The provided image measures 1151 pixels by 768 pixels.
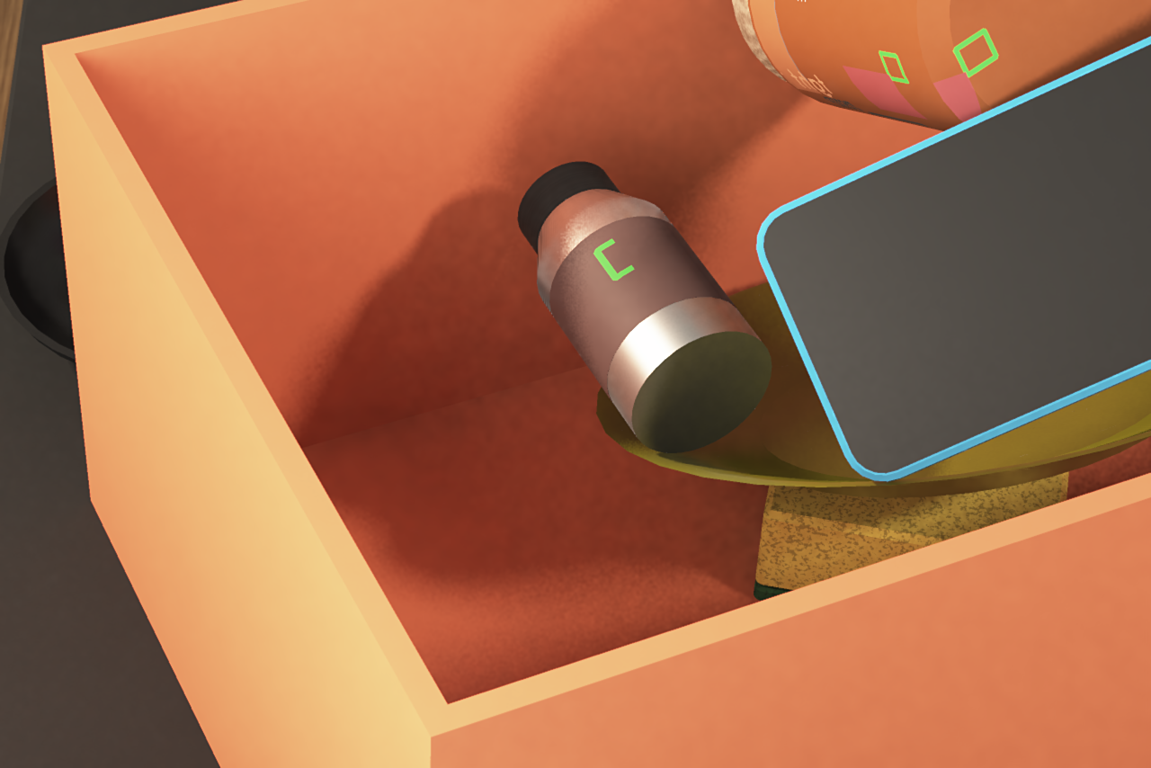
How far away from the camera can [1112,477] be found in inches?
33.91

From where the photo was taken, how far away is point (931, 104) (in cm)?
70.1

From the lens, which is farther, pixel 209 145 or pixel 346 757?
pixel 209 145

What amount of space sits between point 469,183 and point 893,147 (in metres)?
0.155

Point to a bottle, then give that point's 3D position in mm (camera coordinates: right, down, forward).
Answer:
[642,310], at (18, -20, 732)

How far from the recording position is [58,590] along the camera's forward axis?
2.658ft

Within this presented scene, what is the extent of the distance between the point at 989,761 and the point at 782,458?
0.137m

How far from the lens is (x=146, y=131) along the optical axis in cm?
74.9

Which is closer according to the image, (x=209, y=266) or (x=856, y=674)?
(x=856, y=674)

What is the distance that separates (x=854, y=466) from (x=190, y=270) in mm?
172

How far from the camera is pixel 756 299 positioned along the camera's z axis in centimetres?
86.1

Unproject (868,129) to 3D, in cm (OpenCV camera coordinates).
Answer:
(9.4, -8.2, 87.7)

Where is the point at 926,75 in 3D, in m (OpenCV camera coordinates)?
(0.089, -0.078, 0.689)

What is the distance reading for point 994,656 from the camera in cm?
62.9

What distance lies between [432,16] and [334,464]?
157mm

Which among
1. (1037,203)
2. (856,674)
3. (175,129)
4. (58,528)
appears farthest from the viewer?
(58,528)

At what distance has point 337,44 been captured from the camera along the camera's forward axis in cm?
75.9

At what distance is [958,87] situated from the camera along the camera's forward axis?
687 millimetres
